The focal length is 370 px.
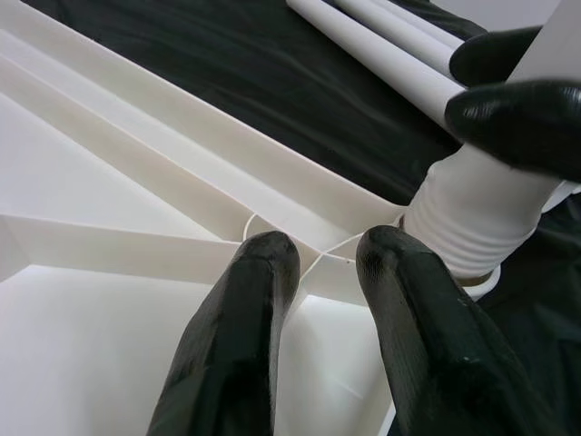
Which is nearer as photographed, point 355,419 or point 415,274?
point 415,274

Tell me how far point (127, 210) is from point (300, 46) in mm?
251

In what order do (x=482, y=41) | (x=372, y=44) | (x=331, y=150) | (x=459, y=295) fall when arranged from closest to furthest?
(x=459, y=295)
(x=482, y=41)
(x=331, y=150)
(x=372, y=44)

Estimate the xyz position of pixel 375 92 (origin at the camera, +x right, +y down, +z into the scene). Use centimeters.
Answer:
(7.0, -10.9, 32.1)

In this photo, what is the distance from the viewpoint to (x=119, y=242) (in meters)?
0.166

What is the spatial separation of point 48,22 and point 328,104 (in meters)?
0.220

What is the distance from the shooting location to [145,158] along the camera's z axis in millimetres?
212

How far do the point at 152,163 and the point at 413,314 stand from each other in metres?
0.186

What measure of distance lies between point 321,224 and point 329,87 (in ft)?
0.498

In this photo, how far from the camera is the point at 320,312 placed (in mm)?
177

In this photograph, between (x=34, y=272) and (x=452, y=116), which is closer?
(x=452, y=116)

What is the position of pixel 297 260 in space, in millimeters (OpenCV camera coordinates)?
(0, 12, 106)

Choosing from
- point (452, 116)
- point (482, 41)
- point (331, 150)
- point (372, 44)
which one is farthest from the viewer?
point (372, 44)

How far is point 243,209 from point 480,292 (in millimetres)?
127

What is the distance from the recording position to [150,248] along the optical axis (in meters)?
0.166

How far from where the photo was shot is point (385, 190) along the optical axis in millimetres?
237

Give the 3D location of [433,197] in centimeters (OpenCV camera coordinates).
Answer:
(6.3, -0.9, 16.8)

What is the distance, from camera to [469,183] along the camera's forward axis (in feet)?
0.492

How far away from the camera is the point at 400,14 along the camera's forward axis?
0.411 m

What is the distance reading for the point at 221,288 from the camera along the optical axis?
0.225 feet

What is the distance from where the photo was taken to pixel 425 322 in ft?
0.201

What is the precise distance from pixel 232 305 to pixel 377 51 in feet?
1.056

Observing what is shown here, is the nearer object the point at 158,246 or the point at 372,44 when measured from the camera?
the point at 158,246
